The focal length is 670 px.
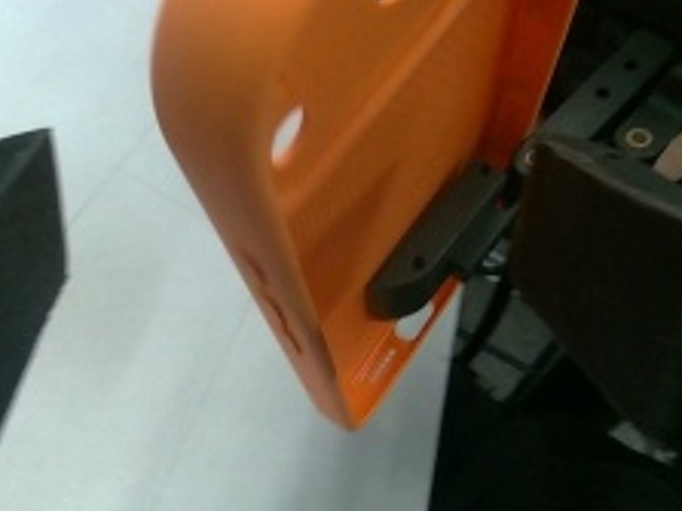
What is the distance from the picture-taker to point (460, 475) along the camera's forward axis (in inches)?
13.45

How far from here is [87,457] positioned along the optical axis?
240 mm

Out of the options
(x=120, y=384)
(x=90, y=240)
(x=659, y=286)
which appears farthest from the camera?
(x=90, y=240)

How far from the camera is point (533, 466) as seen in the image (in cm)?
35.7

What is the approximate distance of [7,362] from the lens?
0.288ft

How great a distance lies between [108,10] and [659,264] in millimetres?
397

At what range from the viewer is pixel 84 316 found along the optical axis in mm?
272

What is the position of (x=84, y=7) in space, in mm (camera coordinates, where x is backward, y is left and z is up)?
(-390, 160, 155)

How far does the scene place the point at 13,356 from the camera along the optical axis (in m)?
0.090

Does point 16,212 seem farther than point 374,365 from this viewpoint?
No

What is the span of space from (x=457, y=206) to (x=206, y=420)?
16.6 cm

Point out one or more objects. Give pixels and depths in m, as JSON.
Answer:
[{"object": "orange phone case", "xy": [365, 96], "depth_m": 0.098}]

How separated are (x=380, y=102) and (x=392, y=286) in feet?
0.175

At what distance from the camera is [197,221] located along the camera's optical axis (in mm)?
333

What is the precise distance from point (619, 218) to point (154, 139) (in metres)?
0.304

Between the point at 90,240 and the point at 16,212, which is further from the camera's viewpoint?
the point at 90,240

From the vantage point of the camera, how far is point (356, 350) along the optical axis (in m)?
0.160

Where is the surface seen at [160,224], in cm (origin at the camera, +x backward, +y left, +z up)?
(-32.1, 9.0, 1.5)
